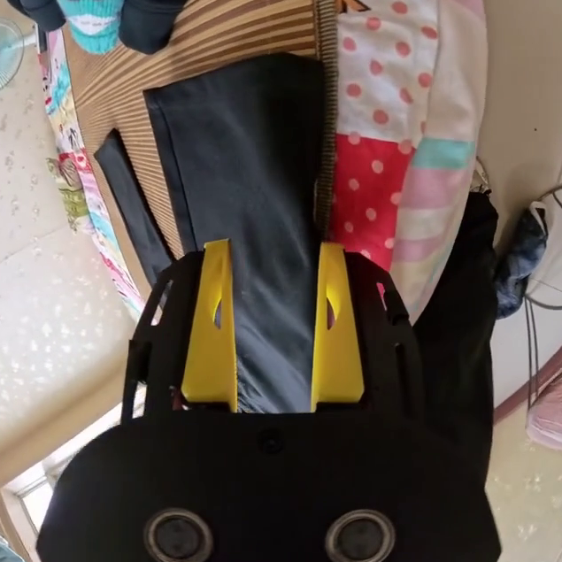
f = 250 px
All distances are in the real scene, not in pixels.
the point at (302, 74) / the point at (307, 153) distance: 5.5 cm
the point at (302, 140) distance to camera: 15.5 cm
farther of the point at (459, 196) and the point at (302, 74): The point at (459, 196)
